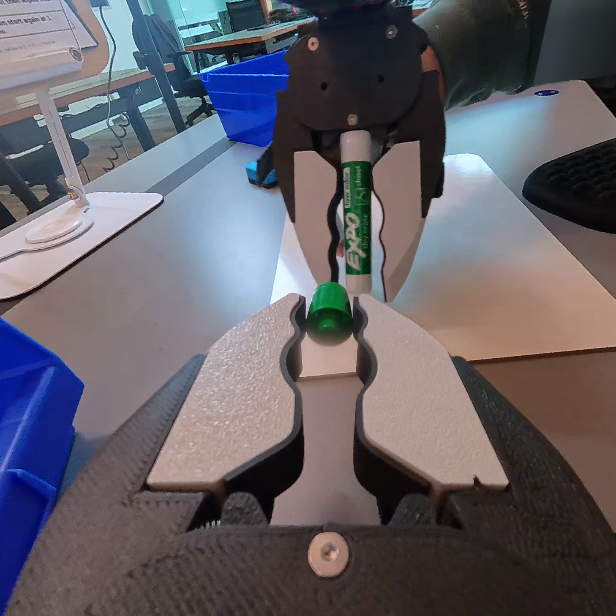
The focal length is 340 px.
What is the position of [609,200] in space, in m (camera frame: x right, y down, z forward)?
(0.242, -0.085, 0.258)

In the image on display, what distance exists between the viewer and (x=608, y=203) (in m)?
0.257

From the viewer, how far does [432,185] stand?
187 millimetres

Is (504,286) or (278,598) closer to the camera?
(278,598)

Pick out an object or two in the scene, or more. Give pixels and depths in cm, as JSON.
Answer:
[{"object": "white stand", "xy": [52, 232], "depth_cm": 42.6}, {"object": "green marker cap", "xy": [328, 315], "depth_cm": 12.4}, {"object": "blue eraser", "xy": [261, 175], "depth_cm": 43.8}]

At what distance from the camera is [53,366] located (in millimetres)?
185

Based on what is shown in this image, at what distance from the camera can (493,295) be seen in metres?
0.229

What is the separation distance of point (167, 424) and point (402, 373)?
5.7 centimetres

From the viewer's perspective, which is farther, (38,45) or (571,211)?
(38,45)

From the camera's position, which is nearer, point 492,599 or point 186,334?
point 492,599

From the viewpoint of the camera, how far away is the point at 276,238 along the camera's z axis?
34.7 centimetres

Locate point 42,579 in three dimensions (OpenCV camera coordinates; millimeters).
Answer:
(-39, 40, 51)

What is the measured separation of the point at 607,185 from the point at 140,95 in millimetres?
2343

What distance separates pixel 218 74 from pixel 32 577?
65.4cm

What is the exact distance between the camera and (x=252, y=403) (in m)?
0.080

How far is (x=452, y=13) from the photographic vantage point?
216 mm

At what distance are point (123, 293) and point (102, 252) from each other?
4.00 inches

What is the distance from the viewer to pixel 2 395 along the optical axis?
0.614ft
